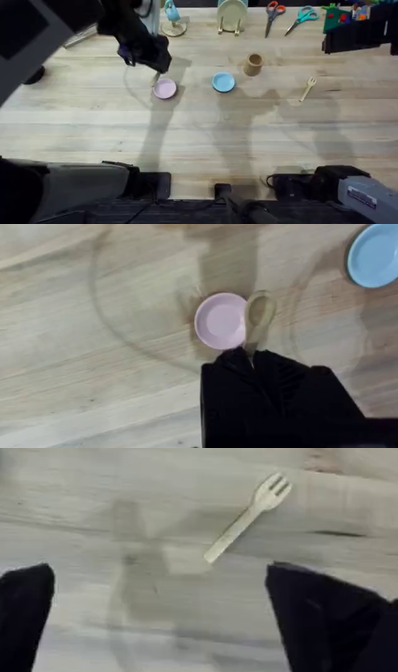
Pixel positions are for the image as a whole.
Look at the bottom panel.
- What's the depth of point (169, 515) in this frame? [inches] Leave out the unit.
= 18.1
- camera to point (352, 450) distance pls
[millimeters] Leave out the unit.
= 473
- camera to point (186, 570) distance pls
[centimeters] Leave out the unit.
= 46.4
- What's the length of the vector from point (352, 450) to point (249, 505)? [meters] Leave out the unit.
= 0.114
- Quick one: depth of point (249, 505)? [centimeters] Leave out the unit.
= 46.6
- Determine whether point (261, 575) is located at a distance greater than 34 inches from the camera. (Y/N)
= N.
